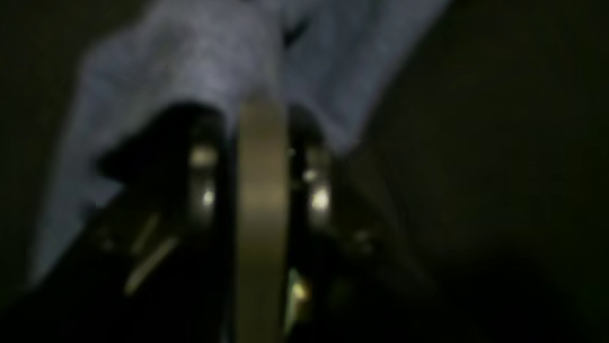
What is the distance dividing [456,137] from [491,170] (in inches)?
0.85

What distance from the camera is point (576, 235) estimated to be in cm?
27.1

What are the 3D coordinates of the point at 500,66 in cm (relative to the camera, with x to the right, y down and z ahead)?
(9.2, -5.0, 30.4)

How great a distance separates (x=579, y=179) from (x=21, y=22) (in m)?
0.277

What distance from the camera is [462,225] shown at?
0.270 metres

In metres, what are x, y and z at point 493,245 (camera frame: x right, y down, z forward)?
(0.079, 0.032, 0.267)

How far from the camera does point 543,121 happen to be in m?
0.292

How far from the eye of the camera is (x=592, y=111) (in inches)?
11.65

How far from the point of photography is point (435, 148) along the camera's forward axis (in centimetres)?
28.4

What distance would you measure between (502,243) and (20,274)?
0.205 metres

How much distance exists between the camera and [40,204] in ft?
0.862

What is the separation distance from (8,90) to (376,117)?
176 mm

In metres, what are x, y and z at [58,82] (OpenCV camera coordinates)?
(-0.120, -0.043, 0.289)

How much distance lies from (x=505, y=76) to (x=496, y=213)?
0.233 feet

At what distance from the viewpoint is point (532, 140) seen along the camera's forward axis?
288 millimetres

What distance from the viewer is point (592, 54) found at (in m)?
0.309

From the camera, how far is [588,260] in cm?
26.6

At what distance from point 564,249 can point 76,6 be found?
0.850 ft
